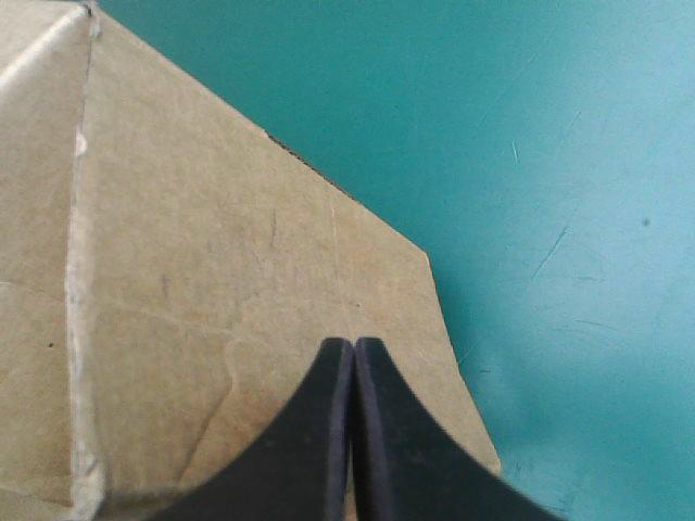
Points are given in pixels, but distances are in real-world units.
point (545, 43) to point (341, 437) straight line: 28.2 centimeters
camera-nearest of point (216, 88) and point (341, 437): Point (341, 437)
point (295, 434) distance to camera: 8.0 centimeters
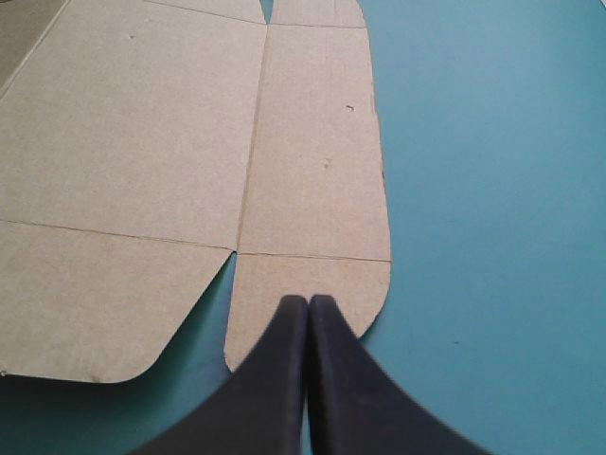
point (579, 164) to point (518, 81) straight line: 10.5 centimeters
camera-nearest of point (424, 415) and point (579, 164): Point (424, 415)
point (599, 323) distance to camera: 27.4 centimeters
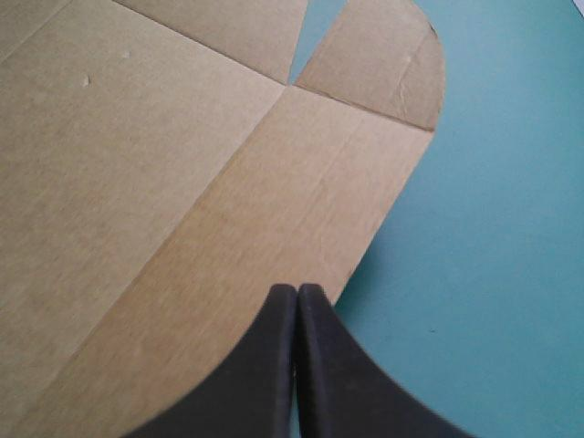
point (400, 277) to point (465, 86) straight line: 22.5 centimeters
camera-nearest of point (509, 278) and point (561, 128): Point (509, 278)
point (513, 190) distance to camera: 33.9 centimeters
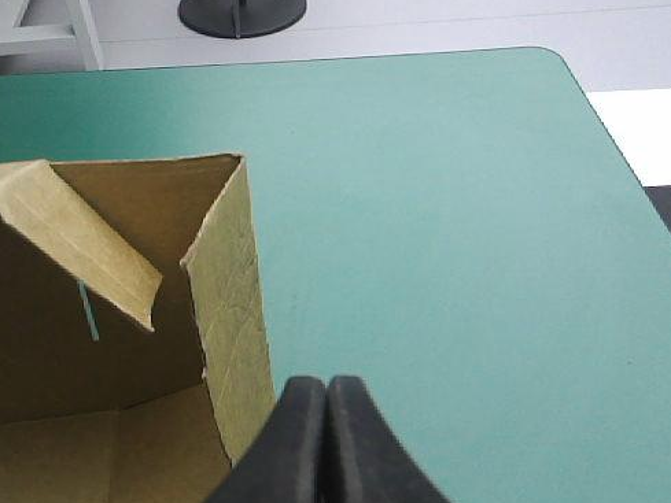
point (40, 2) to point (581, 219) straight line: 275.5 centimeters
camera-nearest of point (323, 71) and point (40, 2): Point (323, 71)
point (432, 425) distance to camera: 44.0 centimeters
